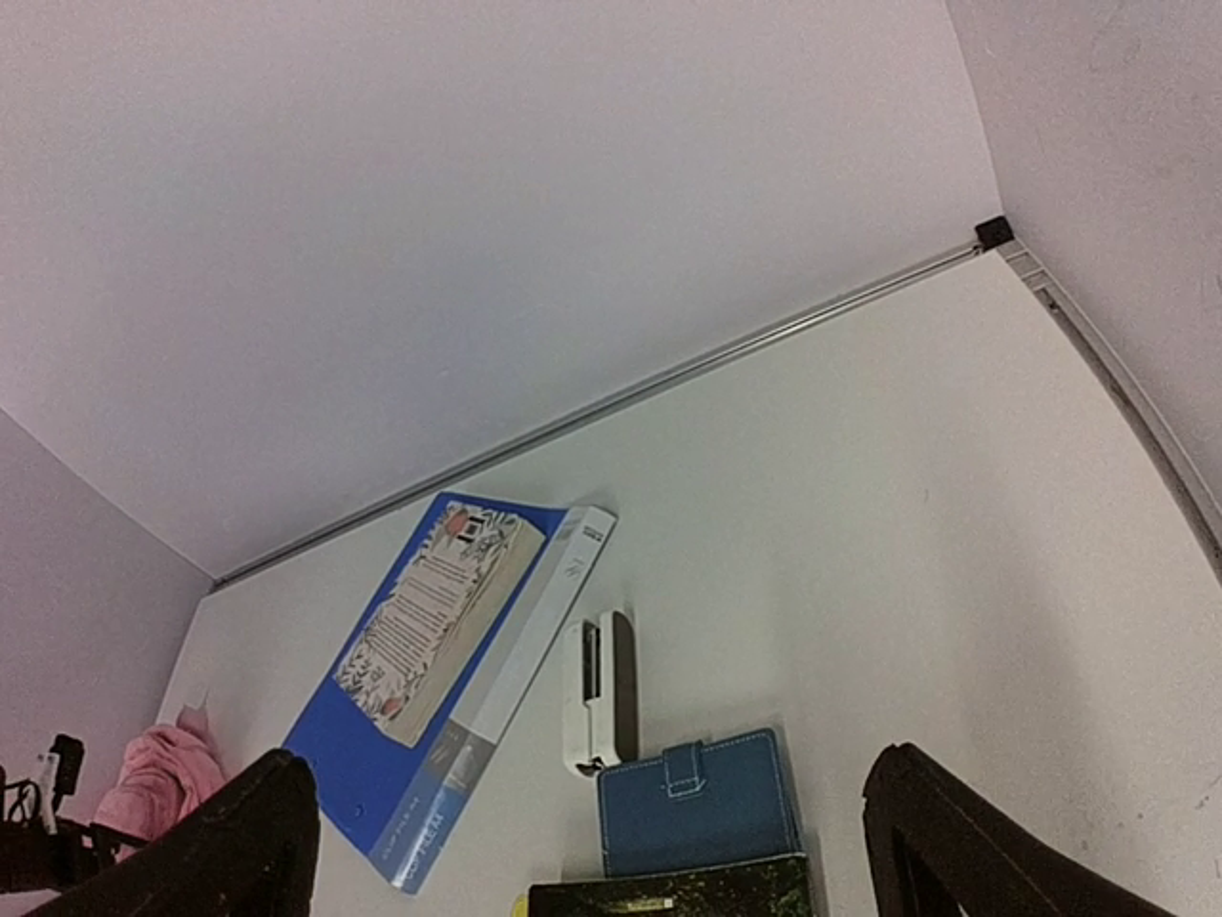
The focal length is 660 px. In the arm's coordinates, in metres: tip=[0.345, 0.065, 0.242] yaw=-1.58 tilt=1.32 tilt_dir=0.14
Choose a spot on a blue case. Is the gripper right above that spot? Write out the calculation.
Blue case: at (694, 807)
Spot straight below the gripper: (880, 901)
Gap right in the image: about -0.083 m
Gap up in the image: about 0.066 m
Image right, in the arm's axes = (cos(yaw), sin(yaw)) = (cos(-1.58), sin(-1.58)) = (-0.009, -1.000)
Image up, in the arm's axes = (-sin(yaw), cos(yaw)) = (1.000, -0.009)
Move = gap right * image right + gap up * image up = -0.083 * (-0.009, -1.000) + 0.066 * (1.000, -0.009) = (0.067, 0.082) m
Target = tip + move = (0.345, 0.065) + (0.067, 0.082) = (0.412, 0.147) m
Distance to move = sqrt(0.067^2 + 0.082^2) = 0.106 m
Lined up (within 0.02 m)? 0.106 >= 0.02, so no
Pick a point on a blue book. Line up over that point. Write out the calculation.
Blue book: at (405, 721)
Spot straight below the gripper: (880, 901)
Gap right in the image: about -0.306 m
Gap up in the image: about 0.164 m
Image right, in the arm's axes = (cos(yaw), sin(yaw)) = (cos(-1.58), sin(-1.58)) = (-0.009, -1.000)
Image up, in the arm's axes = (-sin(yaw), cos(yaw)) = (1.000, -0.009)
Move = gap right * image right + gap up * image up = -0.306 * (-0.009, -1.000) + 0.164 * (1.000, -0.009) = (0.167, 0.305) m
Target = tip + move = (0.345, 0.065) + (0.167, 0.305) = (0.512, 0.370) m
Distance to move = sqrt(0.167^2 + 0.305^2) = 0.348 m
Lined up already (within 0.02 m)? 0.348 >= 0.02, so no
